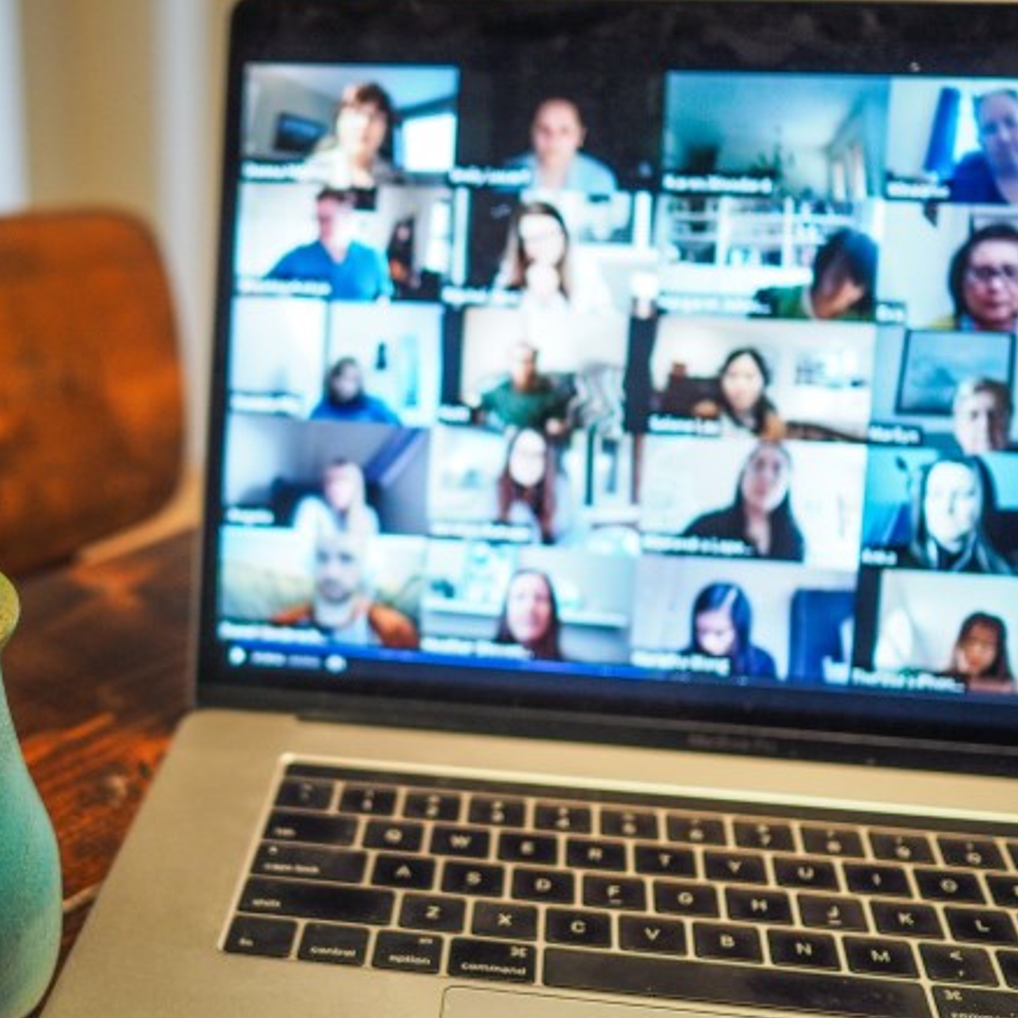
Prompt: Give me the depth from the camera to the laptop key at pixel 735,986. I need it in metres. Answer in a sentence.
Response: I'd say 0.542m.

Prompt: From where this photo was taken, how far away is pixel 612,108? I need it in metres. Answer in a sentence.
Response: I'd estimate 0.630m.

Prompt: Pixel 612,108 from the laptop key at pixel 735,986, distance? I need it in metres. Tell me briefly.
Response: Just about 0.239m.

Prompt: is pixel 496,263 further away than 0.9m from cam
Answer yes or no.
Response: no

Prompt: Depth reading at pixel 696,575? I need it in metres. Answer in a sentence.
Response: Pixel 696,575 sits about 0.636m away.

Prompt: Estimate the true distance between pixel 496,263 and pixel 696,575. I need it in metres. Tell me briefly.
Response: Roughly 0.102m in a straight line.

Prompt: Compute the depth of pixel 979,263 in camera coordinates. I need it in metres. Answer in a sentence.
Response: It's 0.617m away.

